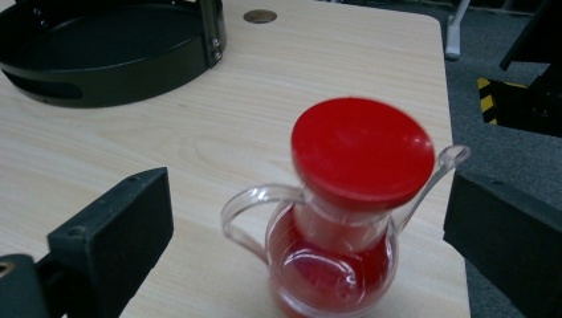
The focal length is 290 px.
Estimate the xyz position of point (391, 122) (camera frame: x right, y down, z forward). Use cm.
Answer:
(3.6, -1.2, 9.4)

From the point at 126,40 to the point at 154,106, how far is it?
0.496 feet

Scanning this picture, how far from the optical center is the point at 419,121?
271 mm

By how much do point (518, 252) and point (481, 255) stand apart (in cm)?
1.1

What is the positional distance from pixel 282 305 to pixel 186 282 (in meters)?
0.061

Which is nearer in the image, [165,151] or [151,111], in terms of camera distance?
[165,151]

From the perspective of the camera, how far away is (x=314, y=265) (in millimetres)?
116

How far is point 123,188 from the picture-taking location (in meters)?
0.073

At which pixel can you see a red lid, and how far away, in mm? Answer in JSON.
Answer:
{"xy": [363, 151], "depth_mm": 86}

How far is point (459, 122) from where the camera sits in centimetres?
118.7

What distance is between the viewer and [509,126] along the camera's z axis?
1159mm

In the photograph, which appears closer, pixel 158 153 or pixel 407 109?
pixel 158 153

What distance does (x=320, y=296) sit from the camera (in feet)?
0.384

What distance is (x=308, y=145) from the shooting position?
8.8cm

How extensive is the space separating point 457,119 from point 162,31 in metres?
1.210

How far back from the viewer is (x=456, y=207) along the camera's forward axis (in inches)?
3.37

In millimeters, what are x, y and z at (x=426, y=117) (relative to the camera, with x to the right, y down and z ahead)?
(140, -40, 275)

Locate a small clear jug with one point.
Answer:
[332,259]
